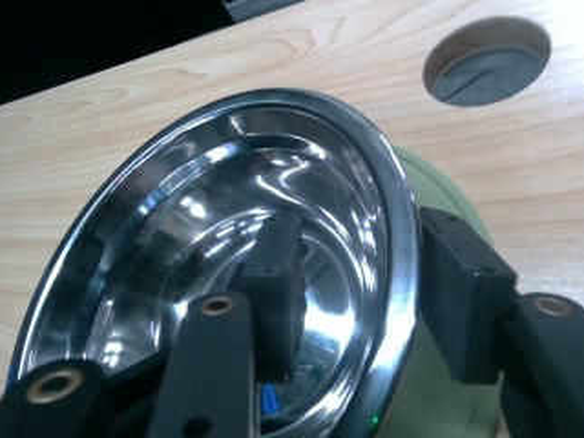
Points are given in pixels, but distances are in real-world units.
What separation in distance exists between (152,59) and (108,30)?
100.3 cm

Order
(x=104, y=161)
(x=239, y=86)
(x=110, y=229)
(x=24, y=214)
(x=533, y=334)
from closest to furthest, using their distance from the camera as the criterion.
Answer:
(x=533, y=334) → (x=110, y=229) → (x=239, y=86) → (x=104, y=161) → (x=24, y=214)

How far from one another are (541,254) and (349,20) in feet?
0.535

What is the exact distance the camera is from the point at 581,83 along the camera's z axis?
0.130m

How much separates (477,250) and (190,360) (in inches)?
2.19

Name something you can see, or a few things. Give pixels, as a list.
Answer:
- round grey cable cap (488, 59)

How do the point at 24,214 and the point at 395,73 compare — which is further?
the point at 24,214

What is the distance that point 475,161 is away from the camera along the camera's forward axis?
138mm

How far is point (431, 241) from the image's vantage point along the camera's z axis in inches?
3.34

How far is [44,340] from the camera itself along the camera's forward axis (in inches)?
5.24

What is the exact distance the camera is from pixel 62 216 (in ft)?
0.903

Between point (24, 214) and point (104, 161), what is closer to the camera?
point (104, 161)

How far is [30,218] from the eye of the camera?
0.299 meters

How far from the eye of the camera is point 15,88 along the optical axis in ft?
3.186

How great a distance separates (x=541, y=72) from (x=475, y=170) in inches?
1.97

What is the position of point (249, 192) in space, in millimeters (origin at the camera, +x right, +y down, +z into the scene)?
(-16, -10, 159)

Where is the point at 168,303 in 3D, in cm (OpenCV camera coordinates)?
(-4.9, 3.4, 16.4)

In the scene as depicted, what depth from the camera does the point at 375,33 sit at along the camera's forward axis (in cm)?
19.9
